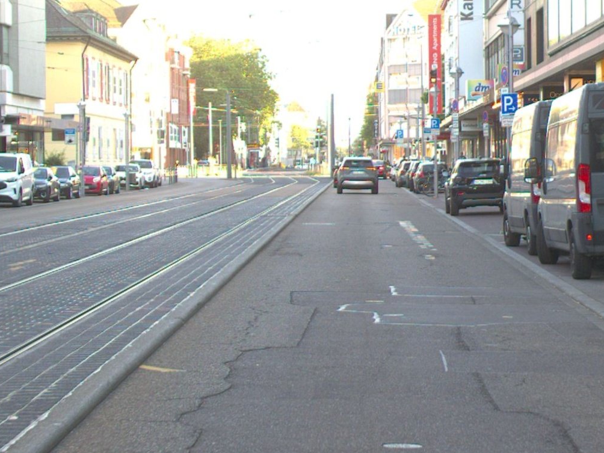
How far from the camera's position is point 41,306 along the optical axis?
67.0 feet

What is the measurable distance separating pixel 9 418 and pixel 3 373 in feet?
8.25

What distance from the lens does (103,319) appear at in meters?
18.8

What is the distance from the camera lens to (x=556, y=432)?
11.7 metres

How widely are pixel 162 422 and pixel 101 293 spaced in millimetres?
10181

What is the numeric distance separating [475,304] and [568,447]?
10.7 m

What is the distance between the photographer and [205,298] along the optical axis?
2099 centimetres

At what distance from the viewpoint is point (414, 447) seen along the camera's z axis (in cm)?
1112

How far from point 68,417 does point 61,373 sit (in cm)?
253

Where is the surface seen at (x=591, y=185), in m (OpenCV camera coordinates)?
(3.65, -0.51, 25.91)

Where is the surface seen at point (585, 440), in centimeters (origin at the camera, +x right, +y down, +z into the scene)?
(159, 119, 1150)

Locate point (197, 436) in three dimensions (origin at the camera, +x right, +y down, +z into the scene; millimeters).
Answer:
(-578, 1153, 11475)

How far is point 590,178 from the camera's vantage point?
84.8 ft

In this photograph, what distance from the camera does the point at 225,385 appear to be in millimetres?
13822

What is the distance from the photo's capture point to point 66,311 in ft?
63.3

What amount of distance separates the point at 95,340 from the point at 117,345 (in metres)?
0.62

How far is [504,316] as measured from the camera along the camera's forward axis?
2010cm
